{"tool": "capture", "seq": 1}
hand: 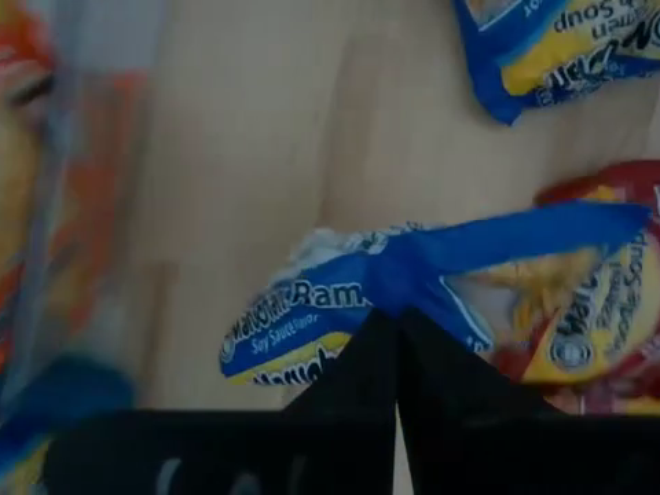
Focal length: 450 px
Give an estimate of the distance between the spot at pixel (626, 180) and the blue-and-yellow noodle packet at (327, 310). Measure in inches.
7.8
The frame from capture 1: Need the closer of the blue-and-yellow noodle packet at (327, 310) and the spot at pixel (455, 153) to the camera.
blue-and-yellow noodle packet at (327, 310)
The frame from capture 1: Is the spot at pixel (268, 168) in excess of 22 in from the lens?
no
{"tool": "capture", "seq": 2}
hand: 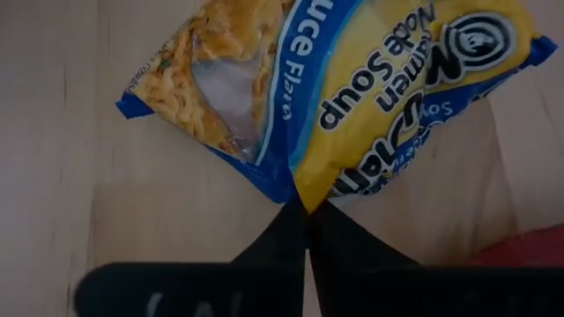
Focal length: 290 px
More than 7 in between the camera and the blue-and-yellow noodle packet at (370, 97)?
no
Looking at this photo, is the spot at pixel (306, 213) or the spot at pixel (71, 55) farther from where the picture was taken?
spot at pixel (71, 55)
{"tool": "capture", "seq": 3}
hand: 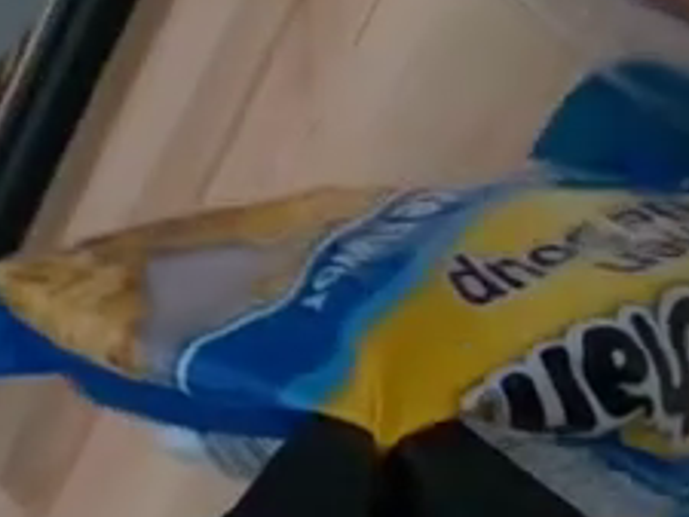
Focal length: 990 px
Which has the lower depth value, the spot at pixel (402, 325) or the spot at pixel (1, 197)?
spot at pixel (402, 325)
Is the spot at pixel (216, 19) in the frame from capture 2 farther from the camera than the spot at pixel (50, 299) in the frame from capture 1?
no
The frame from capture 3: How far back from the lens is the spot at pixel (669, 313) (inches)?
5.0
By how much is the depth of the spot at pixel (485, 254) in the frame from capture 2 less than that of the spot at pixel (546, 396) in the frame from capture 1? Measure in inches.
4.7
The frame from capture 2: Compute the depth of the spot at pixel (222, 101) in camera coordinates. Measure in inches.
3.8
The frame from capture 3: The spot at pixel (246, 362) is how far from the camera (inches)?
4.2
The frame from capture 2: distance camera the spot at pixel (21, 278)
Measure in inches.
4.6
